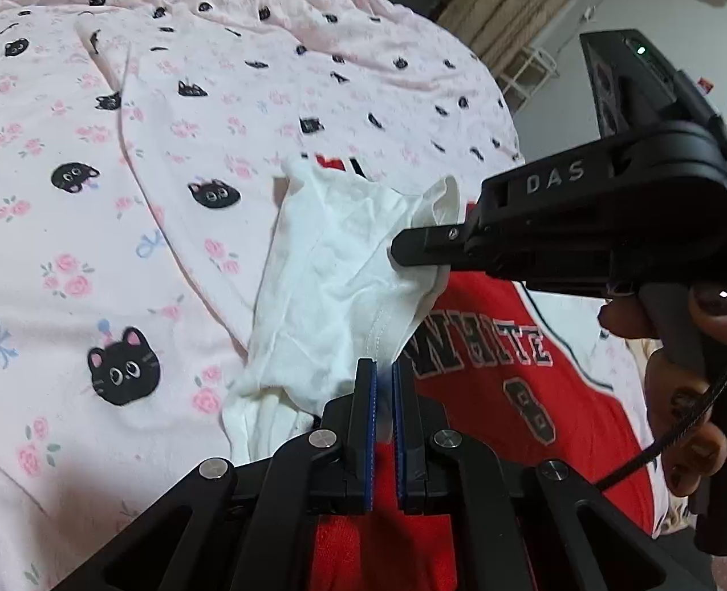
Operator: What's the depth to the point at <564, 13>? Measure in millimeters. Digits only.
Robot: 1378
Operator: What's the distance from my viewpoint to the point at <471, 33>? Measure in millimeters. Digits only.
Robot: 1539
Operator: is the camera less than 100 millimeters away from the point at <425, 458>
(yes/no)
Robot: yes
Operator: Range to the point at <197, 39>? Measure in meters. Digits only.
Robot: 0.342
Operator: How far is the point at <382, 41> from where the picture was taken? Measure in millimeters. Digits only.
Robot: 580
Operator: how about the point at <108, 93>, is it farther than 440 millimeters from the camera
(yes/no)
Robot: no
